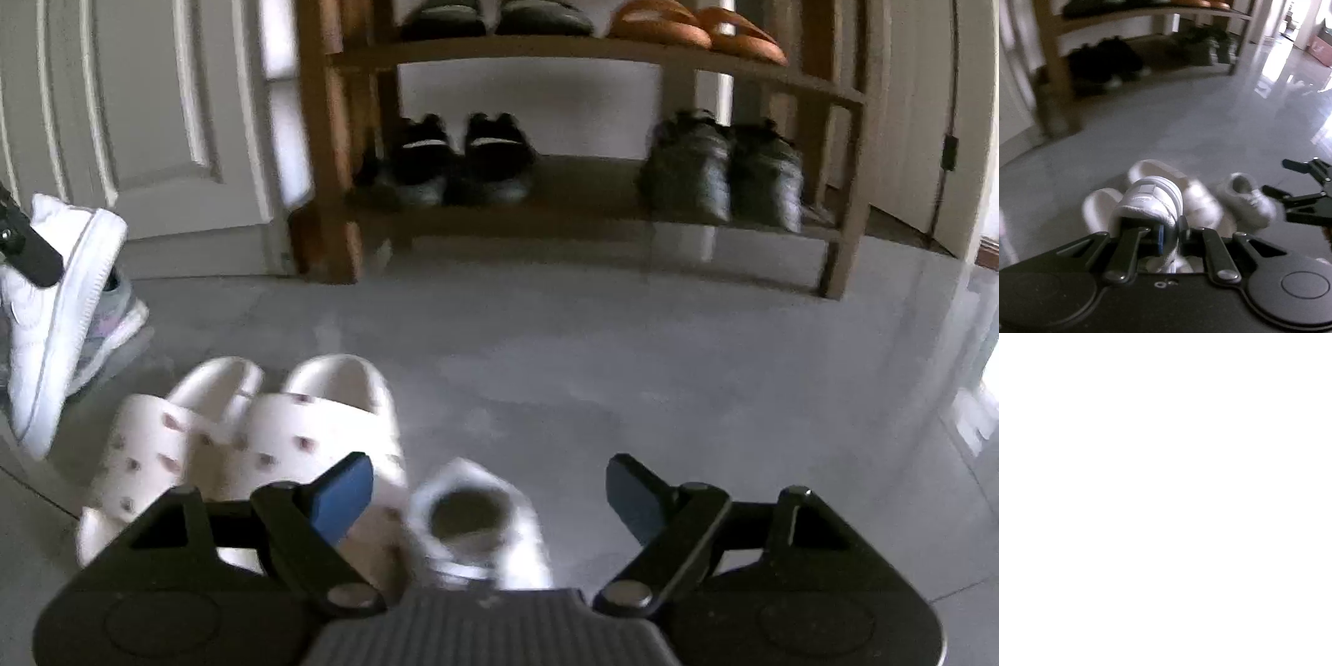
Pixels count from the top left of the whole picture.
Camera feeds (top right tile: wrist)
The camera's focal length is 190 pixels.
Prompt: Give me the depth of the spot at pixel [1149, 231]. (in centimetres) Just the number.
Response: 9.8

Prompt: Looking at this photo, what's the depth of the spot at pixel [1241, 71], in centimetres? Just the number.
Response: 73.3

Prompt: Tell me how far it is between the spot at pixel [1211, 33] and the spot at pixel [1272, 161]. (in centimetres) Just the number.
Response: 45.2

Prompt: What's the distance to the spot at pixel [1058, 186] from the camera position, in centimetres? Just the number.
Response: 37.9

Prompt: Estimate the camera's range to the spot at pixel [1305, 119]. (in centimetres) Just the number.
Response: 59.0

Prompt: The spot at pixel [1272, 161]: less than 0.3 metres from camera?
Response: no

